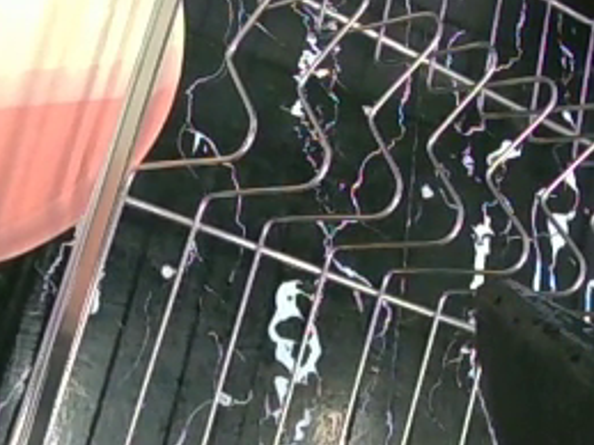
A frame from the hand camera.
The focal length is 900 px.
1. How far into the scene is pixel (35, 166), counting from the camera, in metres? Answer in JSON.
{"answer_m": 0.331}
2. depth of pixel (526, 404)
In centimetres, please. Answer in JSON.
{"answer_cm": 13.1}
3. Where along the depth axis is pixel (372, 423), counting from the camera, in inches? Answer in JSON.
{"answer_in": 15.8}
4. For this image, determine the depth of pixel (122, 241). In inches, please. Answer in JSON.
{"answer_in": 14.2}
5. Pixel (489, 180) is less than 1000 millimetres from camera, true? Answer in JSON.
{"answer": true}
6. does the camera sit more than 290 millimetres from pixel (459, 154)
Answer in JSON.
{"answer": true}
